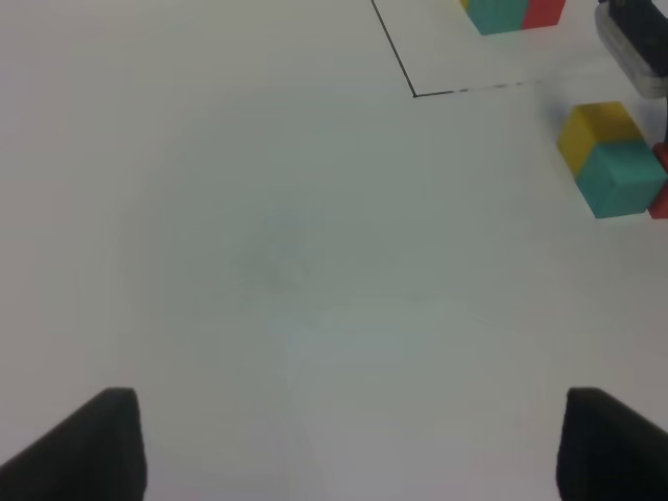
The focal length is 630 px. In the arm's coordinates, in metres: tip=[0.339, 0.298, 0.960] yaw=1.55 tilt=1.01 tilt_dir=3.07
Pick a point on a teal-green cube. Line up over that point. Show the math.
Teal-green cube: at (622, 176)
Where the gripper would land: below the picture
Offset right in the picture ≈ 0.210 m
Offset up in the picture ≈ 0.245 m
Picture right, in the arm's axes = (cos(yaw), sin(yaw)) = (cos(1.55), sin(1.55)) = (0.021, 1.000)
Picture up, in the arm's axes = (-sin(yaw), cos(yaw)) = (-1.000, 0.021)
Move = offset right × picture right + offset up × picture up = 0.210 × (0.021, 1.000) + 0.245 × (-1.000, 0.021) = (-0.241, 0.215) m
Target = tip + move = (0.339, 0.298) + (-0.241, 0.215) = (0.098, 0.513) m
Distance to move = √((-0.241)² + 0.215²) = 0.323 m
Lined up to begin with (within 0.02 m)? 0.323 ≥ 0.02, so no
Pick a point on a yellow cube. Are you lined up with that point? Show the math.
Yellow cube: at (599, 122)
Where the gripper would land: below the picture
Offset right in the picture ≈ 0.207 m
Offset up in the picture ≈ 0.297 m
Picture right, in the arm's axes = (cos(yaw), sin(yaw)) = (cos(1.55), sin(1.55)) = (0.021, 1.000)
Picture up, in the arm's axes = (-sin(yaw), cos(yaw)) = (-1.000, 0.021)
Move = offset right × picture right + offset up × picture up = 0.207 × (0.021, 1.000) + 0.297 × (-1.000, 0.021) = (-0.293, 0.213) m
Target = tip + move = (0.339, 0.298) + (-0.293, 0.213) = (0.046, 0.511) m
Distance to move = √((-0.293)² + 0.213²) = 0.362 m
Lined up (within 0.02 m)? 0.362 ≥ 0.02, so no
